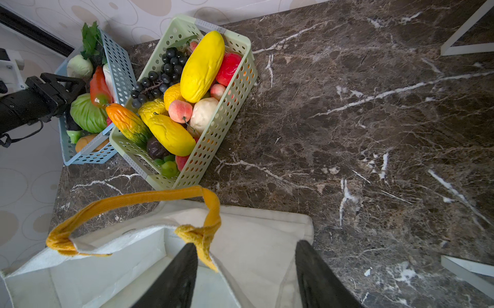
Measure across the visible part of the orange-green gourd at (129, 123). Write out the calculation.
Physical size ~ 4.3 cm
Edges: (121, 131), (137, 116)
Size in the image = sqrt((137 - 121)**2 + (131 - 116)**2) = 22 px
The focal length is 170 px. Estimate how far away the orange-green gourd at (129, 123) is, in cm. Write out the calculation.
Depth = focal length * physical size / size in the image = 170 * 4.3 / 22 = 33.2 cm
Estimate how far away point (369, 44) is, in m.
0.303
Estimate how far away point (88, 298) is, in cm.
21.8
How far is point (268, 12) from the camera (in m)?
0.387
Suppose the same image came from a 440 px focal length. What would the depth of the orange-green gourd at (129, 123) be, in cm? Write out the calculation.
Depth = focal length * physical size / size in the image = 440 * 4.3 / 22 = 86.0 cm
